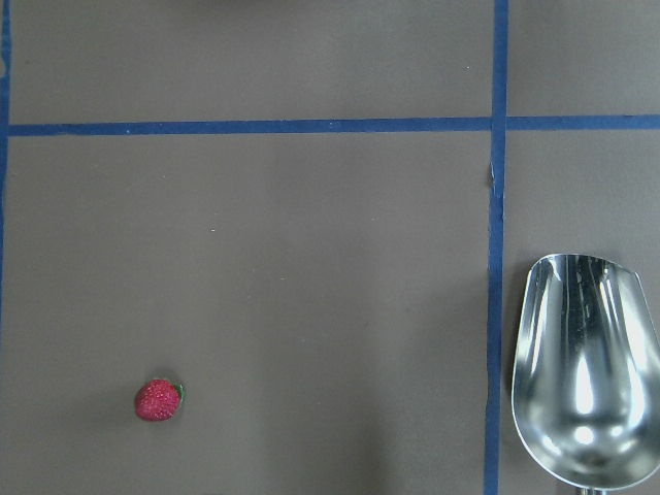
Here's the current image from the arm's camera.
What depth does the camera see the spot at <286, 332> at?
The distance between the camera and the spot at <286, 332> comes out to 364 mm.
Q: distance between the spot at <59, 52> and the spot at <98, 440>?
The estimated distance from the spot at <98, 440> to the spot at <59, 52> is 319 mm.
Tell me the distance from the viewpoint to the spot at <59, 52>.
From where the picture was taken, the spot at <59, 52> is about 391 mm away.
What depth does the camera see the spot at <297, 401> at?
Seen from the camera, the spot at <297, 401> lies at a depth of 362 mm.
What's the distance to the spot at <156, 230> from the camera position?
Relative to the camera, the spot at <156, 230> sits at a depth of 378 mm.
Estimate how far the spot at <341, 33> lies from the spot at <156, 230> in the physical scene.
The vector from the spot at <156, 230> to the spot at <341, 33> has a length of 210 mm.
